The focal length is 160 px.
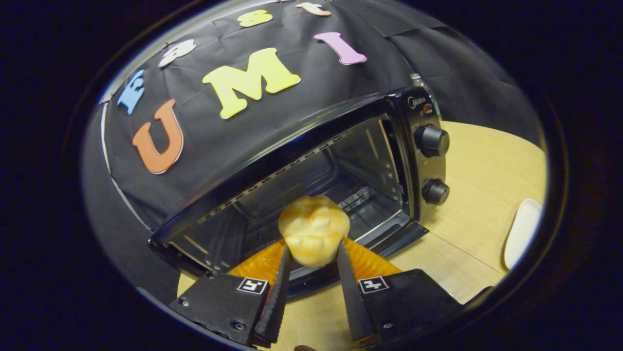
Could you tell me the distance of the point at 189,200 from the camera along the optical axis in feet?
0.31

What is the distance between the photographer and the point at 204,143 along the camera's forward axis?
49.6cm

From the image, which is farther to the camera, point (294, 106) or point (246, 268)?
point (294, 106)

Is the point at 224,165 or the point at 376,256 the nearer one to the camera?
the point at 376,256

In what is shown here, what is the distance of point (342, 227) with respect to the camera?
0.14 meters

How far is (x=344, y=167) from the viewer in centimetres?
33.8

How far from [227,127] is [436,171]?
2.128ft

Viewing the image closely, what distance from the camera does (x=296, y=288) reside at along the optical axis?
170mm

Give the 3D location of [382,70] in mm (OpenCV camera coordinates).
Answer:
(375, -664, 574)

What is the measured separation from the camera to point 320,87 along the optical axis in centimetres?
55.1

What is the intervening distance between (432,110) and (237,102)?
2.096ft

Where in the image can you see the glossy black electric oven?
[311, 161]

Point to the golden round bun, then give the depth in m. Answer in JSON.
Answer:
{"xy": [314, 229], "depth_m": 0.133}

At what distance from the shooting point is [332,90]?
1.847 ft

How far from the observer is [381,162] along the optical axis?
0.18 meters

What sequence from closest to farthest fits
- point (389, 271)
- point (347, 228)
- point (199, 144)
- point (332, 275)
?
point (389, 271) < point (347, 228) < point (332, 275) < point (199, 144)

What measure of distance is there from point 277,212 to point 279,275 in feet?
0.80

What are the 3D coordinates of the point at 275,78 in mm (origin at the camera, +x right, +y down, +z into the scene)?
(-154, -478, 508)

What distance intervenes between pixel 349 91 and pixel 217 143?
0.61 meters
